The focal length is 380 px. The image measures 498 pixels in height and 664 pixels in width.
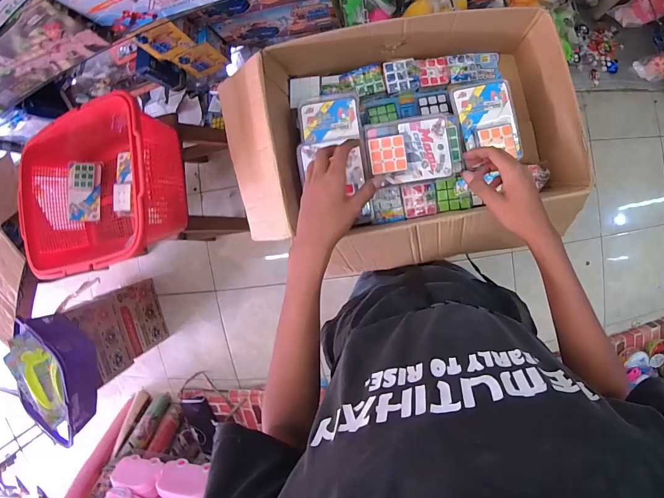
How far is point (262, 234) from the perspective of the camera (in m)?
0.64

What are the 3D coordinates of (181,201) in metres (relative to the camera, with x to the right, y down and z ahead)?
(-0.326, -0.094, 0.762)

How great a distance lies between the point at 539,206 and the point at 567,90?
0.22m

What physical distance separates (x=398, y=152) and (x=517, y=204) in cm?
20.2

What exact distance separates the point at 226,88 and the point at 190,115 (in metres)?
0.79

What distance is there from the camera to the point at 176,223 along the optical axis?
0.77 meters

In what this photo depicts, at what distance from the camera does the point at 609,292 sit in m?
1.25

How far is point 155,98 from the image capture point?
1.27m

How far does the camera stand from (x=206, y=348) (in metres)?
1.59

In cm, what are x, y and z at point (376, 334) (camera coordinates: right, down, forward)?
(4.5, 9.1, 39.7)

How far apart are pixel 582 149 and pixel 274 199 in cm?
47.3

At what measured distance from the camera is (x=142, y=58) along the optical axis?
713mm

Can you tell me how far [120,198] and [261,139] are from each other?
424 millimetres

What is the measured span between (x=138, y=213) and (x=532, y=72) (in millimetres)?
730

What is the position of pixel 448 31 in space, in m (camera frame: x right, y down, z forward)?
(0.171, -0.351, 0.515)

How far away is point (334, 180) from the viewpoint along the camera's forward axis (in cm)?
44.5

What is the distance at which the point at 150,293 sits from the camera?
5.105ft

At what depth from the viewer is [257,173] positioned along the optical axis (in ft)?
1.92
